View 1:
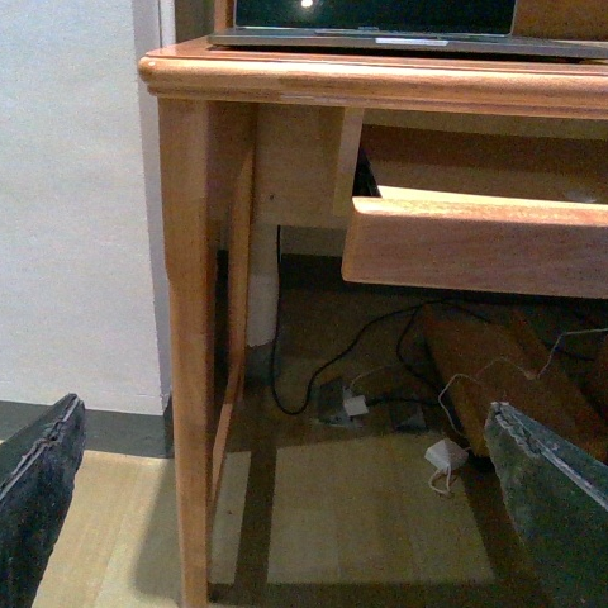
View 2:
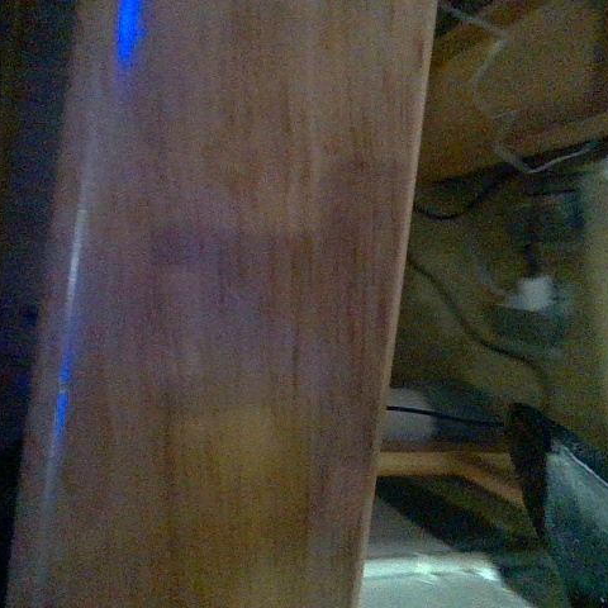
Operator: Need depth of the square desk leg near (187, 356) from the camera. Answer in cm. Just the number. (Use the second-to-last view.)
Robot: 46.9
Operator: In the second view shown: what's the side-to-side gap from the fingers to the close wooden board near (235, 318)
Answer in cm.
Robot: left by 1.2
